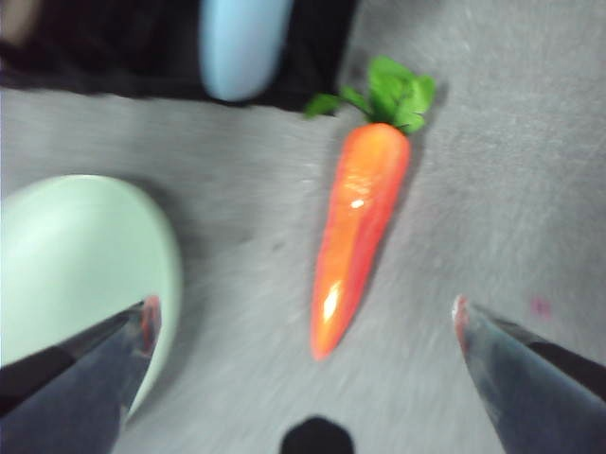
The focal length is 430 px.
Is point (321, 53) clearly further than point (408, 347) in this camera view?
Yes

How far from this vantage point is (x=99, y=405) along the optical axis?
0.098 m

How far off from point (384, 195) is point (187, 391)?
0.568 feet

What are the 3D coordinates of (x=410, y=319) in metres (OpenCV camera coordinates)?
(0.058, 0.054, 0.248)

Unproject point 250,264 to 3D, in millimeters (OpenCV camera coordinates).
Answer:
(-40, 26, 286)

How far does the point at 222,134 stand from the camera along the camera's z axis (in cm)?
32.5

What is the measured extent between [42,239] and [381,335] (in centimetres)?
27.5

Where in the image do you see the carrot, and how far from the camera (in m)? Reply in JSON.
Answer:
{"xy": [360, 218], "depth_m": 0.242}

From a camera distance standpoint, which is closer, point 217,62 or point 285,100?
point 217,62

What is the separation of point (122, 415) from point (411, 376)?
17.1cm

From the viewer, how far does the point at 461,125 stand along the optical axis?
0.899ft

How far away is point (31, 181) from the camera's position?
36.3 centimetres

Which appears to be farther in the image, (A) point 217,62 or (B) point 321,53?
(B) point 321,53

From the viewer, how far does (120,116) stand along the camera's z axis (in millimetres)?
358

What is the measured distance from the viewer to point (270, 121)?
317 mm

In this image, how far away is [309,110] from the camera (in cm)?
29.9

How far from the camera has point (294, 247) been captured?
28.2cm

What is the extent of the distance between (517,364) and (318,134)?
0.227m
